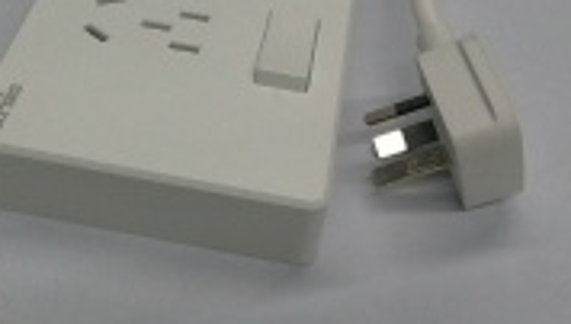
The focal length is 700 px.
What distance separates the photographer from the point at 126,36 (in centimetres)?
18.3

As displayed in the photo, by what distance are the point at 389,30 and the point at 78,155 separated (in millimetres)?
120

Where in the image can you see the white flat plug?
(463, 120)

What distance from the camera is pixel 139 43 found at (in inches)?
7.18

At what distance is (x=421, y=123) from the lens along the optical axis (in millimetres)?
197

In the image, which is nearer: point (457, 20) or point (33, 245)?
point (33, 245)

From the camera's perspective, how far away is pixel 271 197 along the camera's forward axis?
0.157 metres

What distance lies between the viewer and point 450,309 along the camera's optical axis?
0.171m

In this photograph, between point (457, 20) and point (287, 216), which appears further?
point (457, 20)

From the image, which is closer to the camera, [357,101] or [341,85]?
[341,85]

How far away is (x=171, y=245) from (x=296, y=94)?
4.9 centimetres

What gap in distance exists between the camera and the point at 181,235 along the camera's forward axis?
0.171 meters

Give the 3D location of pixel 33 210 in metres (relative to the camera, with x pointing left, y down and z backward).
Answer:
(0.063, 0.012, -0.172)

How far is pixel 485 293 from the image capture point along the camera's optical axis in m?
0.175

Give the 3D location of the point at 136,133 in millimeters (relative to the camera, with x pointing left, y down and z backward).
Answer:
(35, -7, -164)

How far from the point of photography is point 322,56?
18.6cm

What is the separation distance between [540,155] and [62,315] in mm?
141

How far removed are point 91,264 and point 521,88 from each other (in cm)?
14.3
